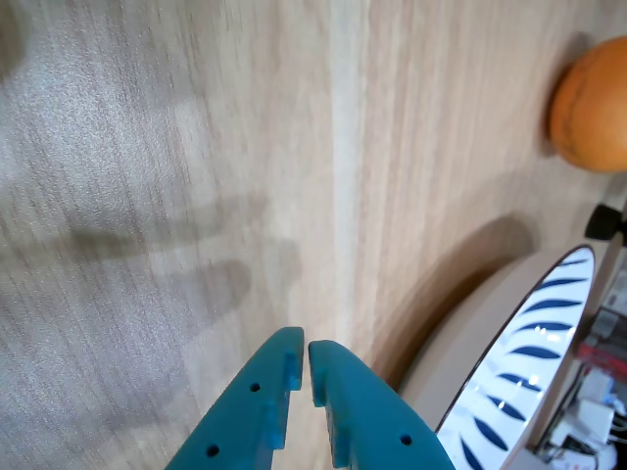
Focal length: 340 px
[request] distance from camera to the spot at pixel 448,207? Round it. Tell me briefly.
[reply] It's 22 centimetres away.
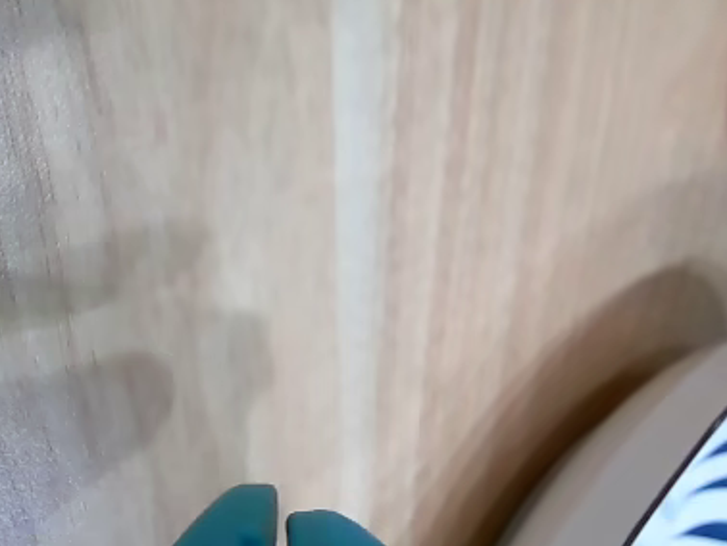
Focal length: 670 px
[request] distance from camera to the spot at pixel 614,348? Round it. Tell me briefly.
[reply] It's 28 centimetres away.
